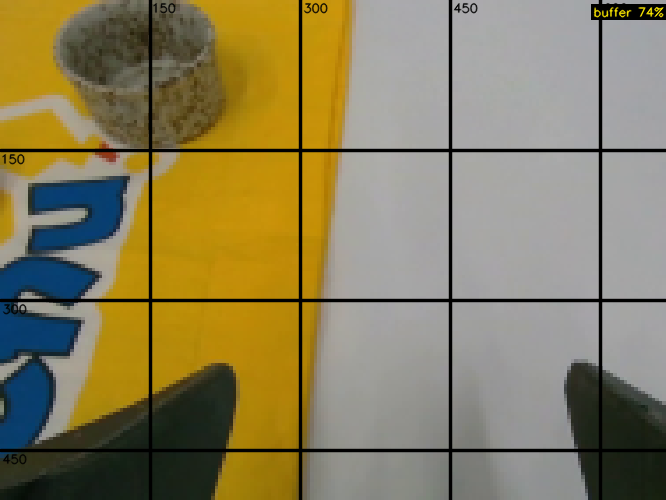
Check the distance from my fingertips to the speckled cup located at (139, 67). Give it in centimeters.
around 24.7 centimetres
